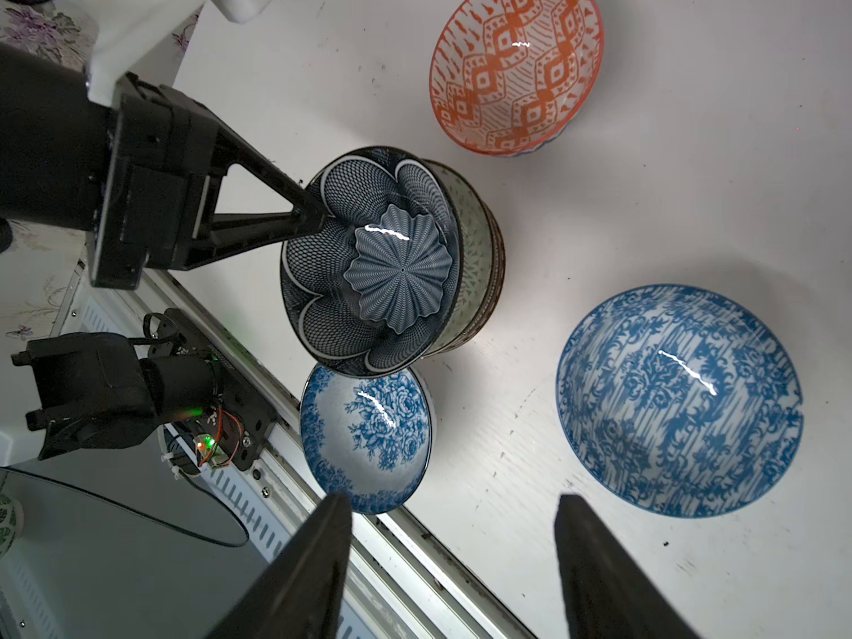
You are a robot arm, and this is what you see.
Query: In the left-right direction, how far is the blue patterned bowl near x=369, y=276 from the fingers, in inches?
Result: 2.0 inches left
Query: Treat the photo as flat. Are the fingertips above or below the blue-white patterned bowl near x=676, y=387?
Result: Below
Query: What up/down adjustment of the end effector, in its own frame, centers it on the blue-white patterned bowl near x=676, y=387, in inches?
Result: 2.7 inches down
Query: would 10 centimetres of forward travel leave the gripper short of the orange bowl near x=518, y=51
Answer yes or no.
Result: Yes
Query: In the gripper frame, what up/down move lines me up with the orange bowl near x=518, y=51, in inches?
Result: 4.6 inches up
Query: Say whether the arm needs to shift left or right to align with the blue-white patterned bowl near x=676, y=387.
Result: Right
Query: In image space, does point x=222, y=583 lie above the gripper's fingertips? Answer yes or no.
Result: No
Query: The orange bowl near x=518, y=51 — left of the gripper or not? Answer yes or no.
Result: No
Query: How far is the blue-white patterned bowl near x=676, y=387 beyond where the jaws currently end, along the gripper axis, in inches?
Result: 5.3 inches
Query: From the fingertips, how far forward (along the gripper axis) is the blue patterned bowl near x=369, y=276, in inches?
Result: 6.4 inches
